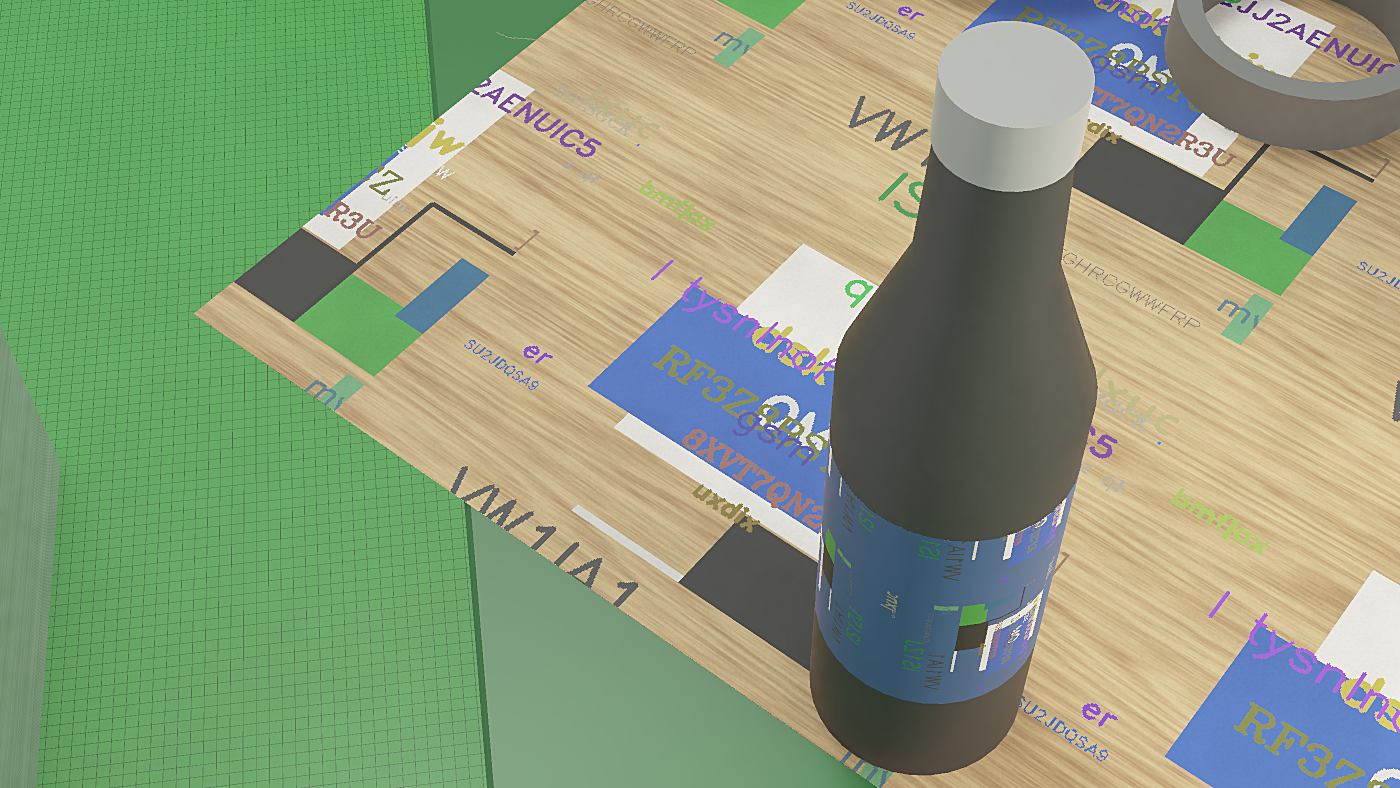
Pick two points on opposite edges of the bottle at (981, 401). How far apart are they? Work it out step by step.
Actual span ≈ 5.8 cm
Opposite edges: (835, 366), (1089, 428)
Apparent span = sqrt((1089 - 835)^2 + (428 - 366)^2) = 261 px
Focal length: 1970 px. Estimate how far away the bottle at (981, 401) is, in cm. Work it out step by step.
Distance = focal length * actual span / apparent span = 1970 * 5.8 / 261 = 43.8 cm
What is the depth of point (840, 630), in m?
0.506
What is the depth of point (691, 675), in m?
0.561
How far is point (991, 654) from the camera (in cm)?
49.5
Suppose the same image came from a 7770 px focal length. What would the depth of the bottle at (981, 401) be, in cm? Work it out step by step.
Distance = focal length * actual span / apparent span = 7770 * 5.8 / 261 = 172.7 cm
